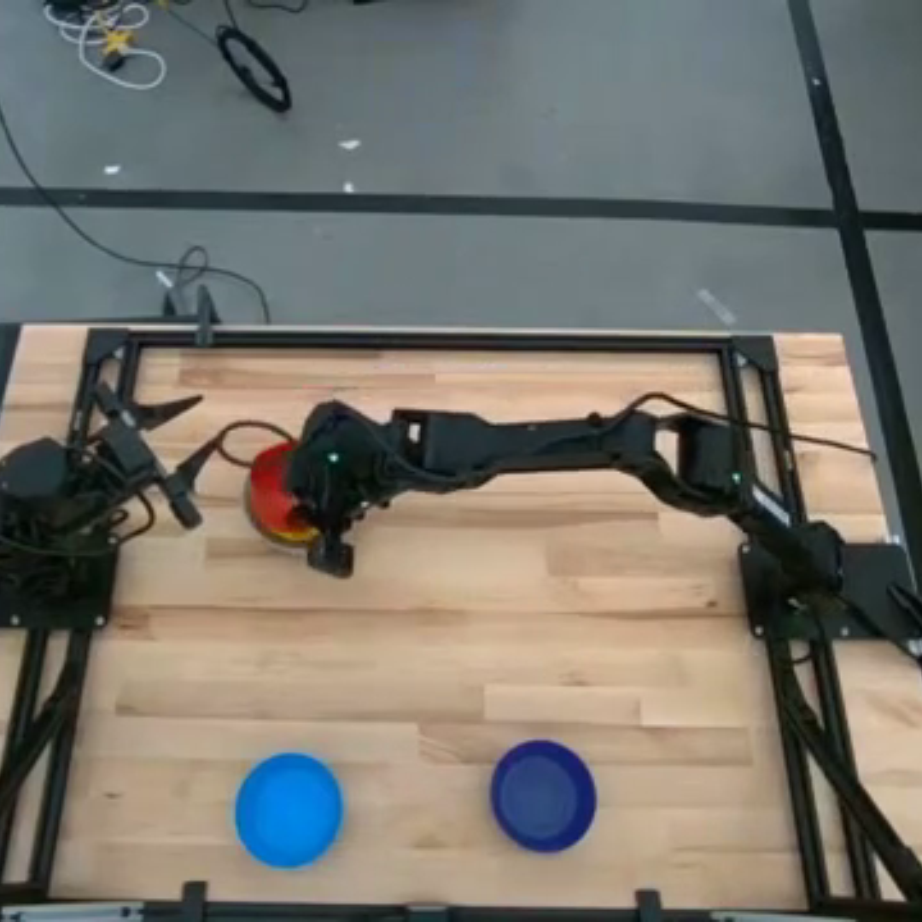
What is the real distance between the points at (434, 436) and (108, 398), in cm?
34.8
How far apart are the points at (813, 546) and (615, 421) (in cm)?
31.3
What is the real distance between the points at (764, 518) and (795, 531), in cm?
7.6
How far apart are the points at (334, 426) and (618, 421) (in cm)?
27.0
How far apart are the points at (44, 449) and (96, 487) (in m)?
0.081
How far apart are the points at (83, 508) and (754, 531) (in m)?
0.691
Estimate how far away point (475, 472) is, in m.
0.790
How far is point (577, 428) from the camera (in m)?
0.756
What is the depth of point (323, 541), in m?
0.873
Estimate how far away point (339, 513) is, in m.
0.906
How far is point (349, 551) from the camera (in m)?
0.893
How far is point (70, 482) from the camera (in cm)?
79.4
